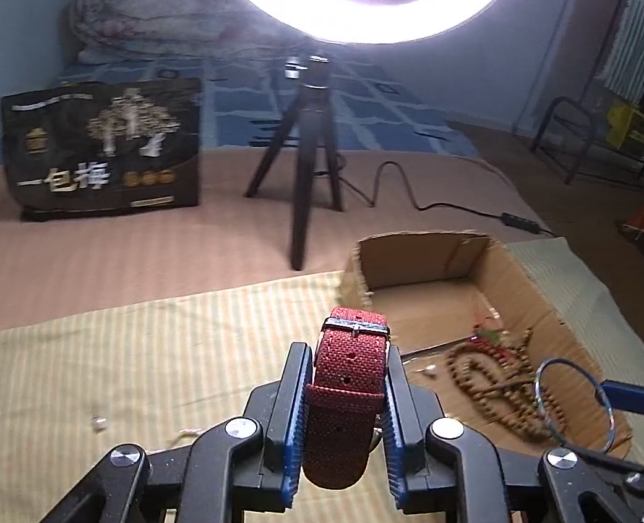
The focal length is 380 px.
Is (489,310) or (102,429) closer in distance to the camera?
(102,429)

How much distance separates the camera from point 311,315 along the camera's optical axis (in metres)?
0.333

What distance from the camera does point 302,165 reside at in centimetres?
35.3

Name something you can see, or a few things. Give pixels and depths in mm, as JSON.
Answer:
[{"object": "red watch strap", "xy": [347, 395], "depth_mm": 92}]

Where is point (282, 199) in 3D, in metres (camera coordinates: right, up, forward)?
(-0.049, 0.076, 0.463)

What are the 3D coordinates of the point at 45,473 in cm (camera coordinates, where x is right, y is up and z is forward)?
(-19.4, -14.6, 18.1)

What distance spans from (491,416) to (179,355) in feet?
0.843

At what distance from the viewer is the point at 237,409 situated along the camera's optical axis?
10.12 inches

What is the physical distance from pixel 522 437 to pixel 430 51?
1.753 metres

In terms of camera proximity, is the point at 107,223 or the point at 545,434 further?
the point at 107,223

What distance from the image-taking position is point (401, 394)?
9.1cm

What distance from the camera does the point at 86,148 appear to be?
0.333 m

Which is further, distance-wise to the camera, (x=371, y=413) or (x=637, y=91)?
(x=637, y=91)

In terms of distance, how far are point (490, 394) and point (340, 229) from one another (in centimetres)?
24.6

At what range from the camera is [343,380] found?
9.5 centimetres

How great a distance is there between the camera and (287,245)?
40.6 cm

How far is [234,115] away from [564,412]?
26.83 inches

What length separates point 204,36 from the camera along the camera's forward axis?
2.907 ft
